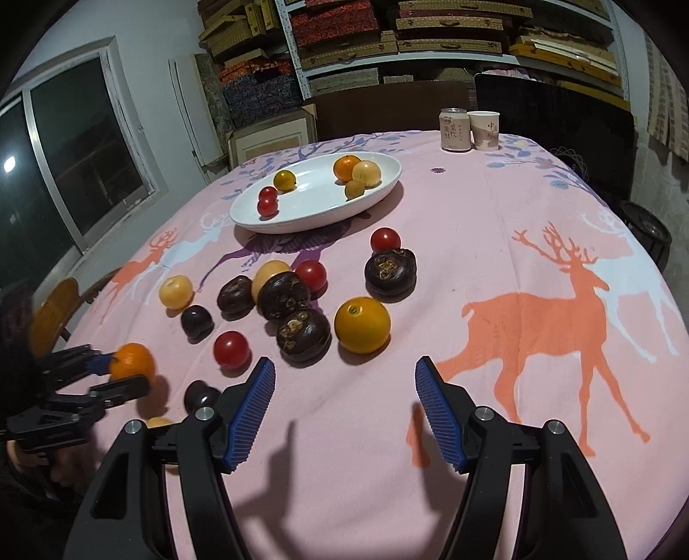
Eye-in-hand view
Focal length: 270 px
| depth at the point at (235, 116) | 1424 millimetres. |
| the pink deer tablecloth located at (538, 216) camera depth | 248 millimetres. |
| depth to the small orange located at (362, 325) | 163 millimetres. |
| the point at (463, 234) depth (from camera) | 253 millimetres. |
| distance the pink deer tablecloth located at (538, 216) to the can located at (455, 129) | 293 millimetres. |
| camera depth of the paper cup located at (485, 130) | 412 millimetres. |
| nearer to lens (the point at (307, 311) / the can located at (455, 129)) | The point at (307, 311). |
